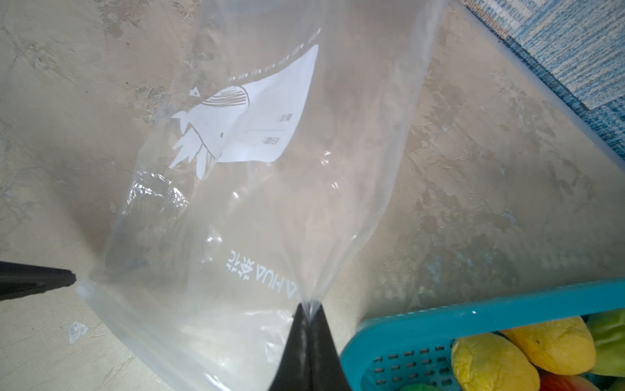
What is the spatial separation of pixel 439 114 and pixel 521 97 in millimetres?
107

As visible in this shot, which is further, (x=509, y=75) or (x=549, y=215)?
(x=509, y=75)

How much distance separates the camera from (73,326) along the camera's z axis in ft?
0.65

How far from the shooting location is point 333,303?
213 mm

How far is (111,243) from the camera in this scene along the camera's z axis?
0.21 metres

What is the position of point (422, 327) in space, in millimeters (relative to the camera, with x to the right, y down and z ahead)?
(83, 92, 161)

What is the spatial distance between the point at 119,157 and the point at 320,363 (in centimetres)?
26.8

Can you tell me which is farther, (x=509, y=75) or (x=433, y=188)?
(x=509, y=75)

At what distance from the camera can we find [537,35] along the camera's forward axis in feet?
0.88

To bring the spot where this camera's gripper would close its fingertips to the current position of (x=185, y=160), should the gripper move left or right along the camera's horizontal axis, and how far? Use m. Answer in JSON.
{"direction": "left", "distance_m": 0.127}

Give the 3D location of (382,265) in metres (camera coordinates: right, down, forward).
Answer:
(0.074, 0.068, 0.221)

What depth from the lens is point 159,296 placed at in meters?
0.20

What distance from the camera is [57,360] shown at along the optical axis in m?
0.19

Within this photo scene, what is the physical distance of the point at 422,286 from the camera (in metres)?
0.22

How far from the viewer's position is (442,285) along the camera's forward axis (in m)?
0.22

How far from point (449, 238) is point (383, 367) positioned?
0.13m

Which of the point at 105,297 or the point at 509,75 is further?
the point at 509,75

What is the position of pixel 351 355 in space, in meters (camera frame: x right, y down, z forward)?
(0.031, 0.109, 0.158)

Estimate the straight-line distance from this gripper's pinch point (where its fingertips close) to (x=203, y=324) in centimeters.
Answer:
16.0

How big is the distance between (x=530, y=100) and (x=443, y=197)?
0.533 ft

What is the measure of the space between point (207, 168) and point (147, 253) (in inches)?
3.69

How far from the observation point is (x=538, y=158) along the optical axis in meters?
0.25

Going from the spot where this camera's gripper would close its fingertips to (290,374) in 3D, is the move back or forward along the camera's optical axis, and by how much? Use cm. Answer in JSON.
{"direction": "back", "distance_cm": 3.4}

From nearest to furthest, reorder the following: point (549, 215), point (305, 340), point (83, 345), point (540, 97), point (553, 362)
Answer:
point (305, 340) → point (553, 362) → point (83, 345) → point (549, 215) → point (540, 97)

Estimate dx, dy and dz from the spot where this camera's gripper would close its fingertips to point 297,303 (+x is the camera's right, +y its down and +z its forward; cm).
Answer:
(-1.0, 4.8, 11.4)

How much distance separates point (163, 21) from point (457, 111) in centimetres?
35.4

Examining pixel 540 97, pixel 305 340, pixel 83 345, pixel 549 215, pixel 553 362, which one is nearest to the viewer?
pixel 305 340
